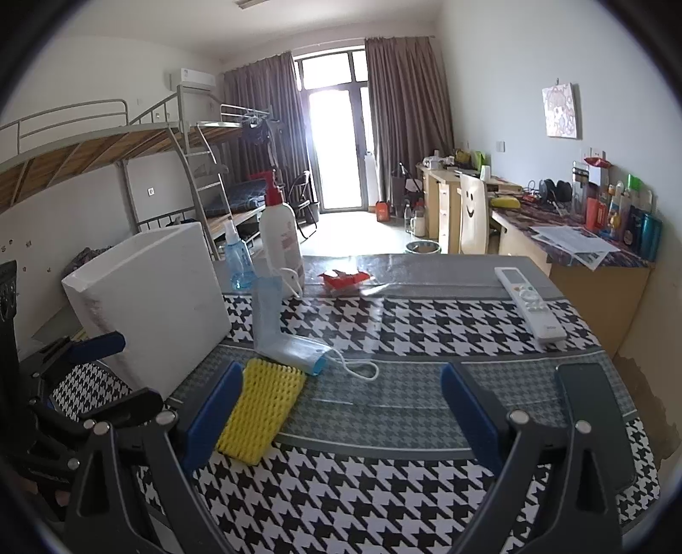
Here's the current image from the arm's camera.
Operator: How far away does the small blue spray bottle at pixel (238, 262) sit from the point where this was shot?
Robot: Depth: 44.3 centimeters.
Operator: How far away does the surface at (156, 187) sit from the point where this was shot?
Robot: Depth: 228.3 centimeters.
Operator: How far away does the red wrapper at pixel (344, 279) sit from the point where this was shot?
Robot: Depth: 39.4 centimeters.
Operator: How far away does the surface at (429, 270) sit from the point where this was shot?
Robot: Depth: 44.6 centimeters.
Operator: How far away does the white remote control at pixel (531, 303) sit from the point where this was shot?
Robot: Depth: 29.3 centimeters.
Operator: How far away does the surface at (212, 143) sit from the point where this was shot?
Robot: Depth: 293.9 centimeters.
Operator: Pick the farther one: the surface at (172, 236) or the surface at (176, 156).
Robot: The surface at (176, 156) is the farther one.
